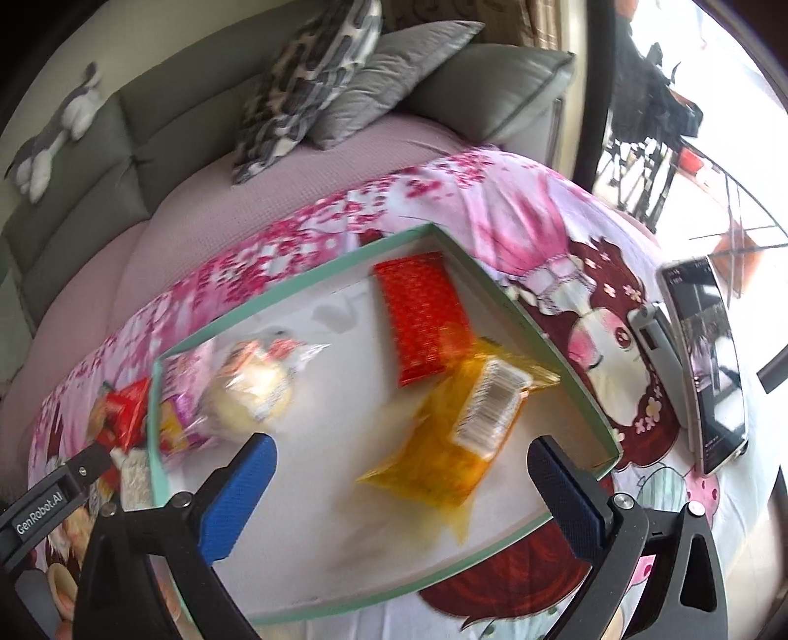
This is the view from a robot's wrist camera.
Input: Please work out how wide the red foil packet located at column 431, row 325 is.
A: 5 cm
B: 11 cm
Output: A
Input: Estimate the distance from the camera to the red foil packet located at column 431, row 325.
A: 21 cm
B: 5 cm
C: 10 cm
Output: A
